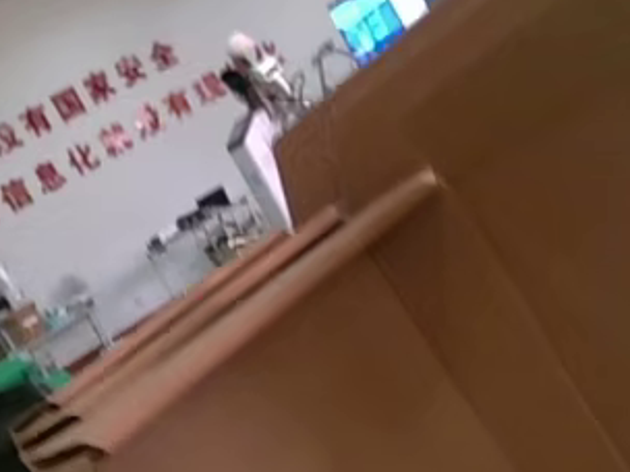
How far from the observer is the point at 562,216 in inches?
11.95

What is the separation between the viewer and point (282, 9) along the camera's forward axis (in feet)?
23.424

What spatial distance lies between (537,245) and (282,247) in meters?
0.113

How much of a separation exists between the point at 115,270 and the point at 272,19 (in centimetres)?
249.4

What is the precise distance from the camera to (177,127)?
6898 mm

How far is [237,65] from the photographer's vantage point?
4.649 metres

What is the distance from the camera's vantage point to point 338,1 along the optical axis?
7.221 metres

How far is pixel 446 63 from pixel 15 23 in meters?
7.072

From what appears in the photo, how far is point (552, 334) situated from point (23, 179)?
677.9 centimetres

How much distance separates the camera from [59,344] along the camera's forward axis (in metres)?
6.491

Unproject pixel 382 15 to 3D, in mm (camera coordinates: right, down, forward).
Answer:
(535, -1824, 7201)

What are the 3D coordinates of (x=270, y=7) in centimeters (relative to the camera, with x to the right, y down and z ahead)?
(-39.8, -190.9, 712.5)

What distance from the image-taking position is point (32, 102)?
6684 millimetres

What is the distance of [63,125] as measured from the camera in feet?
22.029

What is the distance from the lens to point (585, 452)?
337 millimetres

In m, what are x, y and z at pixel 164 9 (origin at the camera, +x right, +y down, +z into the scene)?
(-1.273, -1.890, 6.974)

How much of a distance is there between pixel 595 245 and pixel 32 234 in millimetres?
6736
